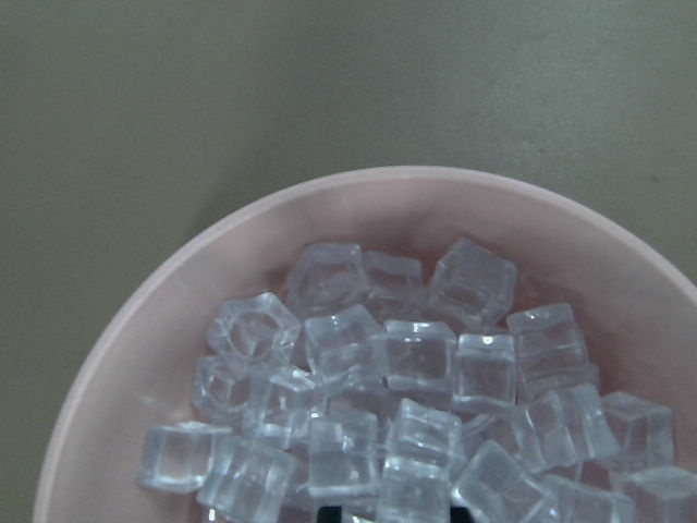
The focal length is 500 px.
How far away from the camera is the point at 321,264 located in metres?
0.180

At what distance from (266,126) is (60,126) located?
10.5cm

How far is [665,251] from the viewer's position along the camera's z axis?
0.237 m

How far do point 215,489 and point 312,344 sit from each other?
57mm

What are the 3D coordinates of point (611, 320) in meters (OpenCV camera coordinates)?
(0.087, 0.020, 0.166)

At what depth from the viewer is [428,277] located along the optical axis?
0.189m

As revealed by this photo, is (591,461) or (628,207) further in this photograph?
(628,207)

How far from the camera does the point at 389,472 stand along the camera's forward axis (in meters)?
0.165

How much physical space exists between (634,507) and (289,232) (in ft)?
0.447

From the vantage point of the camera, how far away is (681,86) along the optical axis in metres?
0.246

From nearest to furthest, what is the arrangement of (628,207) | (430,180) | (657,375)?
1. (430,180)
2. (657,375)
3. (628,207)

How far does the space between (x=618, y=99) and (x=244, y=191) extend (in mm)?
189

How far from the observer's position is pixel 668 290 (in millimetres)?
139

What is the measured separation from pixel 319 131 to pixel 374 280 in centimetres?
9.9

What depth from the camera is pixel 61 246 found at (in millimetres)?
247

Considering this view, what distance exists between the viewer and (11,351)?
24.2cm

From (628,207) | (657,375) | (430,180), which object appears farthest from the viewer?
(628,207)

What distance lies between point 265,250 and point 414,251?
5.6 centimetres

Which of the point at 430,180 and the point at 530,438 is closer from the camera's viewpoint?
the point at 430,180

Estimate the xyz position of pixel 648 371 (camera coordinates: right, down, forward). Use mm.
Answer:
(97, 36, 164)

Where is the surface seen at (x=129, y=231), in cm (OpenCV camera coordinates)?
(-10.8, -1.4, 24.7)

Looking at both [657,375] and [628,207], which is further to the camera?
[628,207]

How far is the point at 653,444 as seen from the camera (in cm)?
16.2
